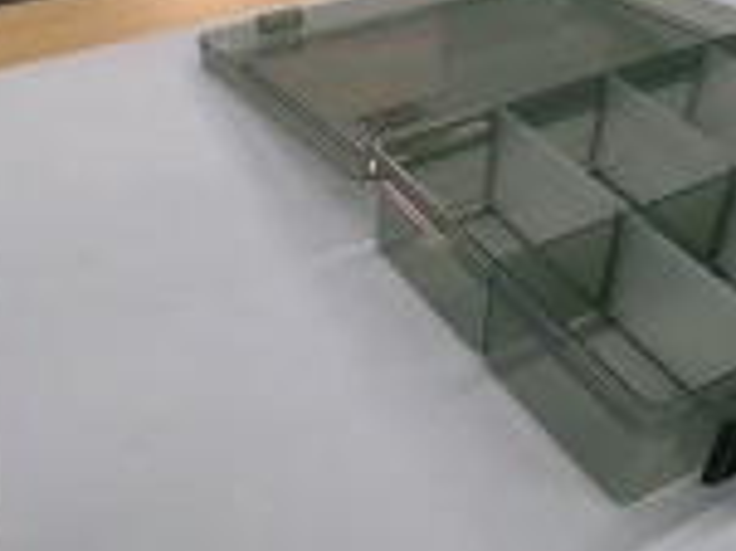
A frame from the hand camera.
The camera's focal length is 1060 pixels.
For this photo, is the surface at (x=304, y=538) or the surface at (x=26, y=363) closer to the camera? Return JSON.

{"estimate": "surface at (x=304, y=538)"}

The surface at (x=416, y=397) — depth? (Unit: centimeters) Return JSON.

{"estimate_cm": 30.6}

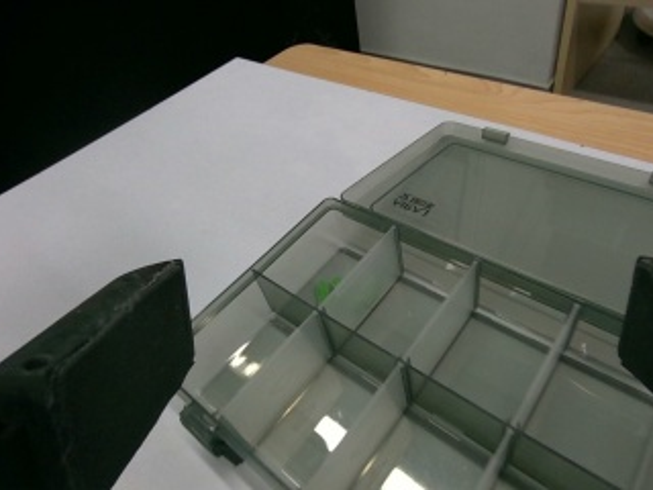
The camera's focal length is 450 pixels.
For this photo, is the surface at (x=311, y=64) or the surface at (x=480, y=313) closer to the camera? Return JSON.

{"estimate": "surface at (x=480, y=313)"}

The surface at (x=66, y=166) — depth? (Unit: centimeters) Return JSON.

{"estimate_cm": 43.7}

